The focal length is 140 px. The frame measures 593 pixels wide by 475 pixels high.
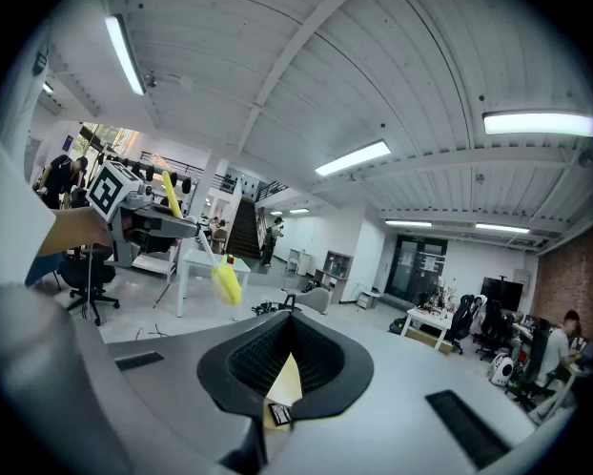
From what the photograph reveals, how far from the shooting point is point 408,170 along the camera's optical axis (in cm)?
166.5

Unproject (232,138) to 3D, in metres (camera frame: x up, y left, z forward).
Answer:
(1.887, 1.221, 2.302)

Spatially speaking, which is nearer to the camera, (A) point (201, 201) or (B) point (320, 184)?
(A) point (201, 201)

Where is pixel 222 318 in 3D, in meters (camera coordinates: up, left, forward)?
(-1.075, 0.985, 1.647)

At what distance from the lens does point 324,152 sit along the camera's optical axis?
2199mm

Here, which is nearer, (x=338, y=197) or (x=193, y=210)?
(x=193, y=210)

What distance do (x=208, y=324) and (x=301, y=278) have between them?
3.046m

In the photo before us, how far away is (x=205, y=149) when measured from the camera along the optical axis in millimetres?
2368

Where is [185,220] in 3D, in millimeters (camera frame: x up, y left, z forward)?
(28, 184, 203)

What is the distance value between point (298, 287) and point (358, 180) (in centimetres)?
308.4

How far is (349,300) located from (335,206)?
8.958 ft

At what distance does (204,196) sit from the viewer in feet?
8.096

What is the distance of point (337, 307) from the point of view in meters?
3.264

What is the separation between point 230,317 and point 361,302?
3393 millimetres

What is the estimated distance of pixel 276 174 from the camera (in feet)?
10.167

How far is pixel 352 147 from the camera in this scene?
189.4cm

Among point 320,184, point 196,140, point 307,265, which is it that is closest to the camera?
point 196,140

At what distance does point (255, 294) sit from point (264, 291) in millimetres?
339

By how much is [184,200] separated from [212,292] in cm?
163.9

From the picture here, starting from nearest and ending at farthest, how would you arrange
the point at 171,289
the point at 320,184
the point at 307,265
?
the point at 171,289 → the point at 320,184 → the point at 307,265

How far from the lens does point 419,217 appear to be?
2956mm

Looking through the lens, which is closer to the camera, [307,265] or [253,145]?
[253,145]

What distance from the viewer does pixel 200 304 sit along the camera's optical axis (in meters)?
1.743
